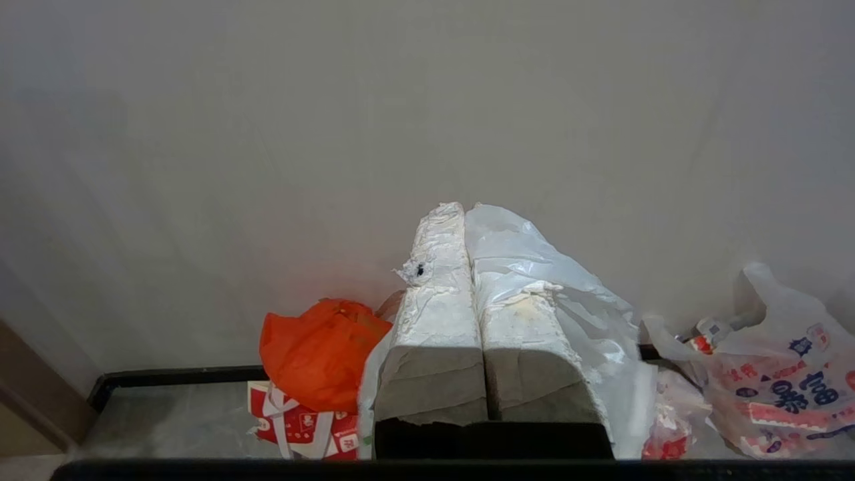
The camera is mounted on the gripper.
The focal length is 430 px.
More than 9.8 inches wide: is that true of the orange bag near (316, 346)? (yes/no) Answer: no
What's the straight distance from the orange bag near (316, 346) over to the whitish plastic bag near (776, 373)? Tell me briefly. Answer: Approximately 31.4 inches.
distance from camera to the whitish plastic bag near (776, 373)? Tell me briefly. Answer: Around 29.5 inches.
